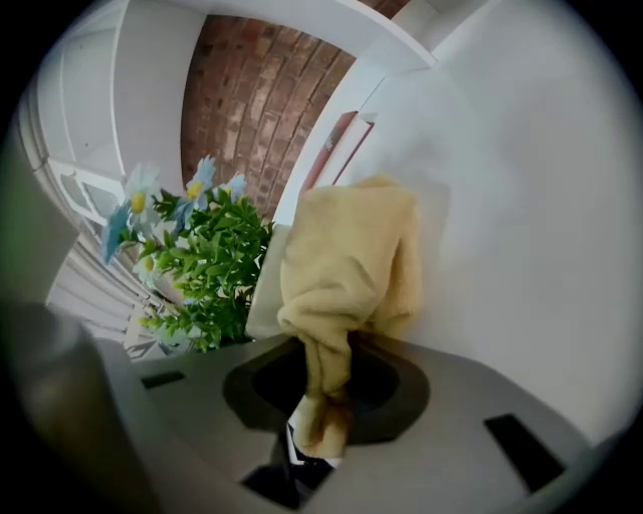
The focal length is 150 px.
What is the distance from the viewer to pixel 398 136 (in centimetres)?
13.8

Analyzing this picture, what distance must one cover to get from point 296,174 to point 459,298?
0.519 metres

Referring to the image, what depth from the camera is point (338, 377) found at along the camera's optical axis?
8.3 cm

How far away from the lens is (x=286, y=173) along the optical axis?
0.536 meters

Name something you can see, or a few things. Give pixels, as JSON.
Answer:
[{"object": "yellow cloth", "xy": [352, 255]}]

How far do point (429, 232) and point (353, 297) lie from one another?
0.207ft

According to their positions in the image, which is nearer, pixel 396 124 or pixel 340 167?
pixel 396 124

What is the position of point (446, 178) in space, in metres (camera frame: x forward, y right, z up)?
(0.079, 0.080, 0.052)

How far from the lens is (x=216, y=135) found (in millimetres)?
385

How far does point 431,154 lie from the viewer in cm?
9.3

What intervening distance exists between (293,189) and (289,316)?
1.654 ft

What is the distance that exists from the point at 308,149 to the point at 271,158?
0.595 feet

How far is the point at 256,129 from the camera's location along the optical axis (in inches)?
15.55

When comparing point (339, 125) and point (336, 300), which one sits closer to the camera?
point (336, 300)

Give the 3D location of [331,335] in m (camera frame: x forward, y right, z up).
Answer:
(0.085, 0.003, -0.048)

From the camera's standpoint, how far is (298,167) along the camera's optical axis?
44.1cm

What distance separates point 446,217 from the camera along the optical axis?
7.5cm

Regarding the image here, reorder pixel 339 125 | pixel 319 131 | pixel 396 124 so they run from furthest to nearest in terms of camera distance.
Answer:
1. pixel 319 131
2. pixel 339 125
3. pixel 396 124
